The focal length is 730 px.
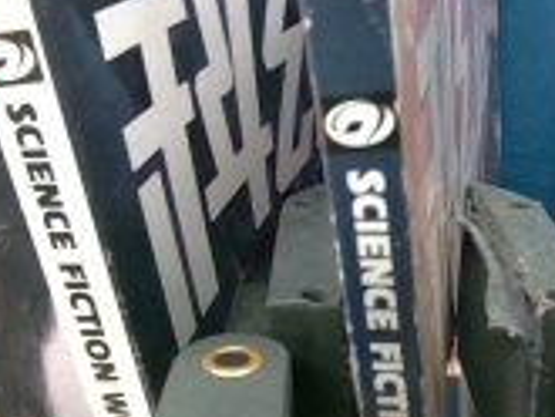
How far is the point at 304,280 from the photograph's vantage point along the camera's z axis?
0.078 m

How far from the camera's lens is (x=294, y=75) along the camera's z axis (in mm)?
127

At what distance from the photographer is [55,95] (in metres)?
0.066

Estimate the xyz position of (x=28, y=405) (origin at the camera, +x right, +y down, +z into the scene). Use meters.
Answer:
(-0.059, 0.047, 0.182)

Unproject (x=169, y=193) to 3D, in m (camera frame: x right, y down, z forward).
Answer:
(-0.012, -0.002, 0.087)

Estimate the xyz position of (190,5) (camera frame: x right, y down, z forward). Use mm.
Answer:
(-10, -25, 90)

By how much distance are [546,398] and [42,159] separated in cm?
5.4

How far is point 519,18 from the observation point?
0.784 ft

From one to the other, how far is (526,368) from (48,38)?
0.055 m

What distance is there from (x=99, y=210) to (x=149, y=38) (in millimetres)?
22

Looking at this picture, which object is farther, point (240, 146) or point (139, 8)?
point (240, 146)

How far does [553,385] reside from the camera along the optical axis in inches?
2.83

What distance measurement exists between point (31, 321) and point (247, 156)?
0.110 m

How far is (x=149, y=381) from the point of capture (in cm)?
6.7

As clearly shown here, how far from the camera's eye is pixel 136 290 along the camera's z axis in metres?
0.075

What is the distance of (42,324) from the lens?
0.188 m

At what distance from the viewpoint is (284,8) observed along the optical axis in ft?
0.392
